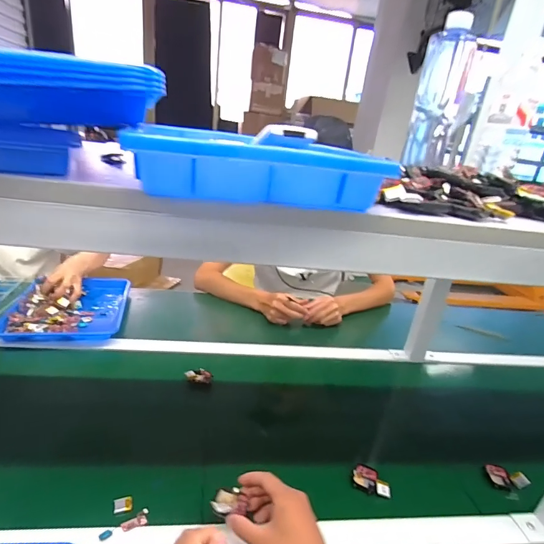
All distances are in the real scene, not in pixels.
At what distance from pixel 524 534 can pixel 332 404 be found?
63.5 cm

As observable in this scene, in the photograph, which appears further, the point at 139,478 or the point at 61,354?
the point at 61,354

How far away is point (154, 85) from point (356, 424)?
1.023 meters

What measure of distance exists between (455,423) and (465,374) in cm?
14.0

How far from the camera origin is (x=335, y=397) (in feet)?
3.595

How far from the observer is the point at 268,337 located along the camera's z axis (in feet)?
3.232

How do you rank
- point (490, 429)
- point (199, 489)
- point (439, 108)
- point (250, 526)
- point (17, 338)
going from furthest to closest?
point (490, 429) → point (17, 338) → point (439, 108) → point (199, 489) → point (250, 526)

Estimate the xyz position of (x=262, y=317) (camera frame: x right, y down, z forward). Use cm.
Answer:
(-2.8, 12.9, 100.7)

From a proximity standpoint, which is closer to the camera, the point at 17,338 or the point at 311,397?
the point at 17,338

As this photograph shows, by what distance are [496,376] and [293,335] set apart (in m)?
0.487

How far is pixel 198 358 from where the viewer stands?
1007 millimetres

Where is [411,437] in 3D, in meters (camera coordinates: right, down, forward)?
(0.374, 0.446, 0.964)

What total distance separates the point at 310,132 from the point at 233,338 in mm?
684

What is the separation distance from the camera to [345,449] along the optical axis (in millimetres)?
1077

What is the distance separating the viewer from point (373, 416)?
102.5cm

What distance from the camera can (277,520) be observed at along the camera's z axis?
15.81 inches

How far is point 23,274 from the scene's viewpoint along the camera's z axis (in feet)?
3.640

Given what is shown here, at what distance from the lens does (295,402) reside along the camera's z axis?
1.148m

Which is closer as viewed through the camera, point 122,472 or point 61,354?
point 122,472

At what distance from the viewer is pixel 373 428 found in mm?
1027

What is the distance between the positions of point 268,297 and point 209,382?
31.3cm

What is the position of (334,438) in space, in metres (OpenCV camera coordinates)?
(0.190, 0.512, 1.096)

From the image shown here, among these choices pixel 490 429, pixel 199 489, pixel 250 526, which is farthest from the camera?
pixel 490 429
